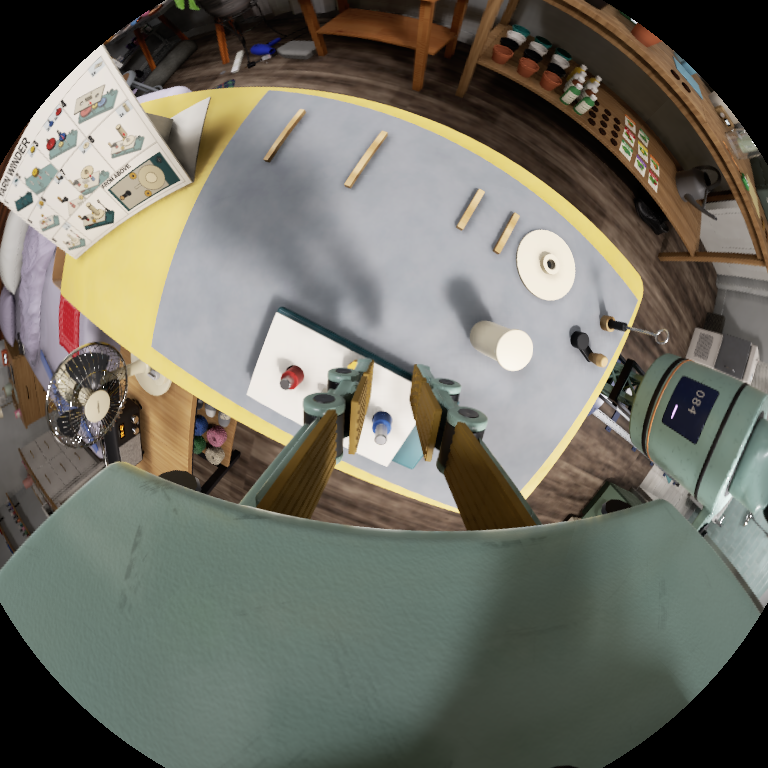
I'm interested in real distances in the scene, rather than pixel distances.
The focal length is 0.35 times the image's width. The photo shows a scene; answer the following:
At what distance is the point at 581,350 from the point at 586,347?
0.036 feet

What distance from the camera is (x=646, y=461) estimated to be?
131.1 cm

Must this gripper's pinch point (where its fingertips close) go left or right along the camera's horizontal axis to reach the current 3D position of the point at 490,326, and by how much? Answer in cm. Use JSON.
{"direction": "right", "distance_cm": 10.3}

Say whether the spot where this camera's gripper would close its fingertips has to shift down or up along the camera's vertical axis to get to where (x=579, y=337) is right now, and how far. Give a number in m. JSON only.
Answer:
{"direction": "up", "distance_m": 0.064}

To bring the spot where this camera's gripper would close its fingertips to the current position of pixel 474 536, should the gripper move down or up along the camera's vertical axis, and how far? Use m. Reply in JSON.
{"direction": "down", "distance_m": 0.016}

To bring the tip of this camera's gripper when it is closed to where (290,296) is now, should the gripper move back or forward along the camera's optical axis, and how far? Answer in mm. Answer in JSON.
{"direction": "forward", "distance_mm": 88}

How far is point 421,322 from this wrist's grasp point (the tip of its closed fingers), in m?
0.125

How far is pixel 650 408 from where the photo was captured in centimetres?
40.3

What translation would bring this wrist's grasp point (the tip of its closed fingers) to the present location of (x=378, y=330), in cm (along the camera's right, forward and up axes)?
(-1.2, 9.9, 6.5)

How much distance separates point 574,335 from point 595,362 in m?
0.047

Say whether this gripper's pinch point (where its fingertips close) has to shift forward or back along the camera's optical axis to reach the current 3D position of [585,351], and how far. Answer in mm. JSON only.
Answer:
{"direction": "forward", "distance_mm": 87}

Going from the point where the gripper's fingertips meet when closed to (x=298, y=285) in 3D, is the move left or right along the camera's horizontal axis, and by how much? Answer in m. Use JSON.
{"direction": "left", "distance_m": 0.105}

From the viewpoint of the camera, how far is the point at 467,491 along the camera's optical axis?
0.322 ft

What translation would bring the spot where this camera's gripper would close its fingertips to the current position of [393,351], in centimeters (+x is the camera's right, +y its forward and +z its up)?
(0.5, 10.6, 4.2)

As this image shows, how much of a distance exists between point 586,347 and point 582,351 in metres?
0.011

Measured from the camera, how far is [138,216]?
9.83 inches

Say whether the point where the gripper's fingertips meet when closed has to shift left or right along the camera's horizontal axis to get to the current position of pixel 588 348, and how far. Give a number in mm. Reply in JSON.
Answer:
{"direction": "right", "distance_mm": 272}

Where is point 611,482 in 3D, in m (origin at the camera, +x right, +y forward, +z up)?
(1.675, 1.359, -0.725)

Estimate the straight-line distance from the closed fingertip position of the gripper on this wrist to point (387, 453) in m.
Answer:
0.130

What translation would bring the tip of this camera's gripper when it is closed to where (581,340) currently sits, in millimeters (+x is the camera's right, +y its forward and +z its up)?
(249, 75, 61)
